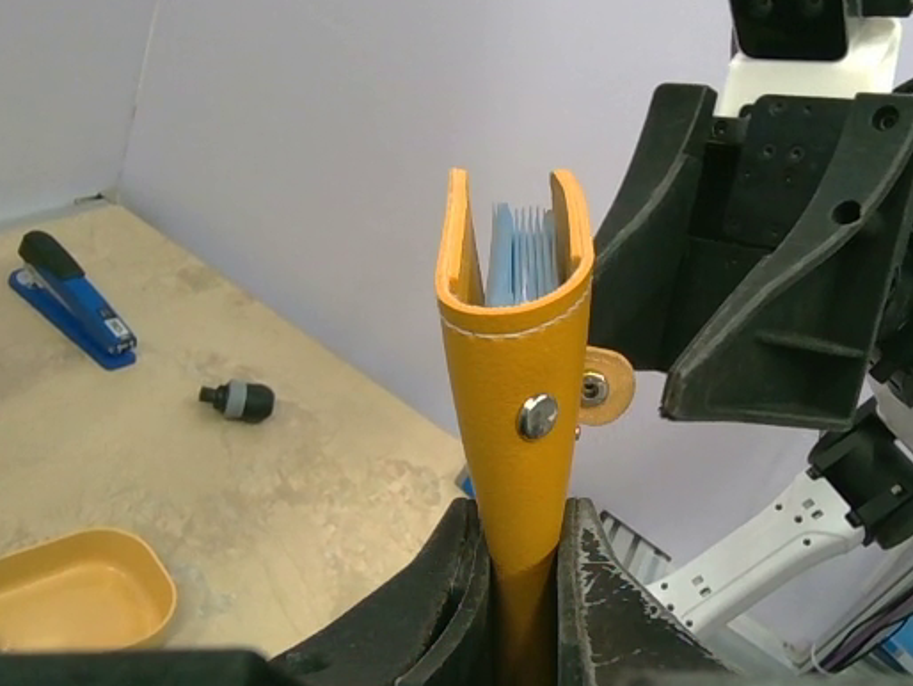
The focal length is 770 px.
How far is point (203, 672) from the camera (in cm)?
3.2
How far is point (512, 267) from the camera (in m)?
0.103
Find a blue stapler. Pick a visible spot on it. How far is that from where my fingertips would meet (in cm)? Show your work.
Where the fingertips would meet: at (532, 515), depth ≈ 14.8 cm
Blue stapler: at (50, 285), depth ≈ 72.1 cm
Forward = object depth - fingertip depth = 72.1 - 14.8 = 57.3 cm
Right of the fingertips ≈ -49.0 cm
Down from the fingertips ≈ -12.1 cm
Total distance = √(forward² + right² + down²) = √(57.3² + (-49.0)² + (-12.1)²) = 76.4 cm
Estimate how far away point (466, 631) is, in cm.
8.4
